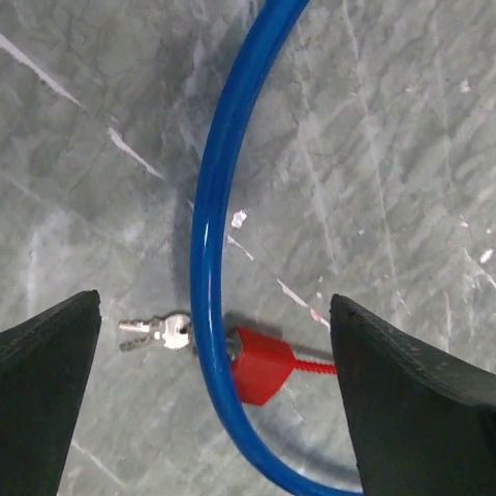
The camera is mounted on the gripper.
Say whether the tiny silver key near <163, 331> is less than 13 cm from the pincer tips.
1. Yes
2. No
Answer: 1. Yes
